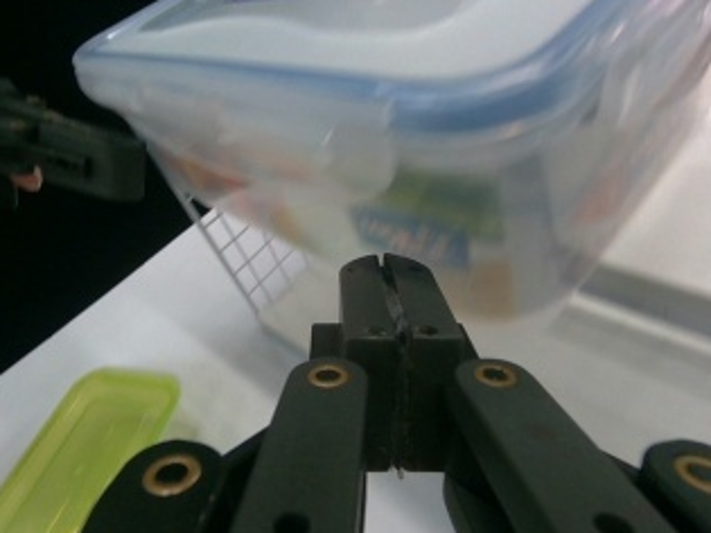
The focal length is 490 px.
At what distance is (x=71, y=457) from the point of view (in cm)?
33.5

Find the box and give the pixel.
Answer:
(405, 134)

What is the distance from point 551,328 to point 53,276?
1.087m

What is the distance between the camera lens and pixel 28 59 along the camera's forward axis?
0.897m

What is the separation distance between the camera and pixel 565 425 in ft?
0.202

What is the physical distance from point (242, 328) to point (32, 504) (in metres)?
0.196

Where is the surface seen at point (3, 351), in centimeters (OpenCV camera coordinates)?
(-78.4, 18.9, 105.9)

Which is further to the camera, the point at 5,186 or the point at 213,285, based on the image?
the point at 213,285

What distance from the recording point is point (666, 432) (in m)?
0.269

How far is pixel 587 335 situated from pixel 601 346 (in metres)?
0.011

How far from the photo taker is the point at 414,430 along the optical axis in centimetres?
7.7

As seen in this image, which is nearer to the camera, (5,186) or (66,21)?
(5,186)

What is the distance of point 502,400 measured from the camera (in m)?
0.065

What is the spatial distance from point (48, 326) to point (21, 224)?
260 mm

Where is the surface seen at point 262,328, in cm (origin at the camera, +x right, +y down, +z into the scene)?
(-8.2, 5.5, 43.3)

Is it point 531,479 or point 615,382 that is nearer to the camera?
point 531,479

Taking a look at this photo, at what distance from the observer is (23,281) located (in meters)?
1.026

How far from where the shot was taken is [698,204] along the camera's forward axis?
1.275 ft
